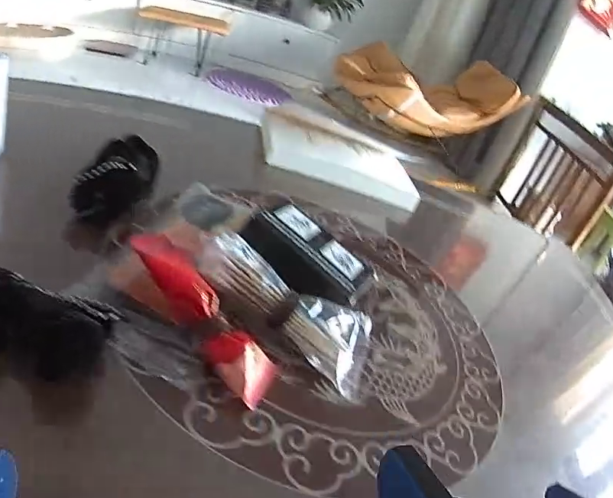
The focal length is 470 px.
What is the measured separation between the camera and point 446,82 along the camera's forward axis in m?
2.728

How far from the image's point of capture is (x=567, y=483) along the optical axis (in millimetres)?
343

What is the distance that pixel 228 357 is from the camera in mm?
270

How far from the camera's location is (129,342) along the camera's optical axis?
0.880 feet

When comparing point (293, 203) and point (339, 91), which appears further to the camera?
point (339, 91)

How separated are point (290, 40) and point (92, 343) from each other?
2.823 metres

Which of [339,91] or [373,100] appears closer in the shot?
[373,100]

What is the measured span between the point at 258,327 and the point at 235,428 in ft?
0.285

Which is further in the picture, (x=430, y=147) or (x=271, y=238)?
(x=430, y=147)

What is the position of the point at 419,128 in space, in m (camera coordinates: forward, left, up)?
(2.176, -0.555, 0.575)

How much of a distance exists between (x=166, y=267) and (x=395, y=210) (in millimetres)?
384

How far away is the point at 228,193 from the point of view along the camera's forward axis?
46.6cm

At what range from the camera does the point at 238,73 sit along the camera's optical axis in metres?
2.721

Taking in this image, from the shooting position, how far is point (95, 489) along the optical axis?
19.2 centimetres

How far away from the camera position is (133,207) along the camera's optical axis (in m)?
0.371

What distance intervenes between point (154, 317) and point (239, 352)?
62 mm

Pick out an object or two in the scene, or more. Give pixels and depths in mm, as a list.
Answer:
- black pouches [35,316]: 216 mm

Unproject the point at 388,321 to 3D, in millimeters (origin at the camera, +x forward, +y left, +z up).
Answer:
(405, -73, -61)
